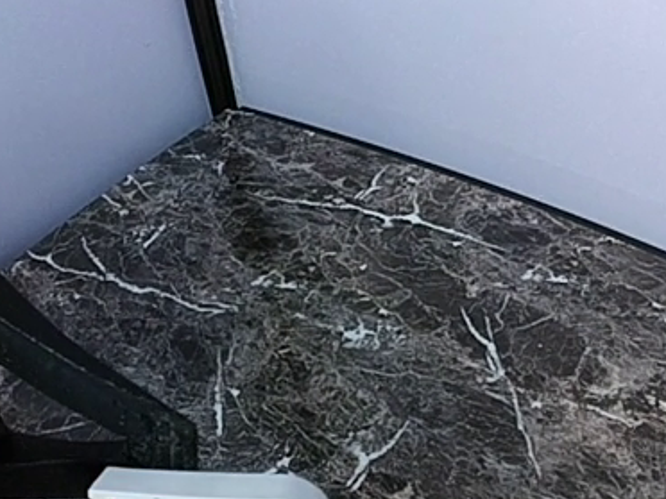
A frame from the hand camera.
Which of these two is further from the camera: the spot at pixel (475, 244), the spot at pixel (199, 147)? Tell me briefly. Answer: The spot at pixel (199, 147) is farther.
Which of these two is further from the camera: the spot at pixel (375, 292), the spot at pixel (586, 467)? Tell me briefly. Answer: The spot at pixel (375, 292) is farther.
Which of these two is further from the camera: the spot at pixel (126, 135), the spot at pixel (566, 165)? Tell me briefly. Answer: The spot at pixel (126, 135) is farther.
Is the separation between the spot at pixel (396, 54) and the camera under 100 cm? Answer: yes
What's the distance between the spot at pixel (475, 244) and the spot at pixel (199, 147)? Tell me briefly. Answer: Around 38.5 cm.
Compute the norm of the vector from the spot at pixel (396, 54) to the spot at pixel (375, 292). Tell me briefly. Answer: About 28.4 cm, straight-line.
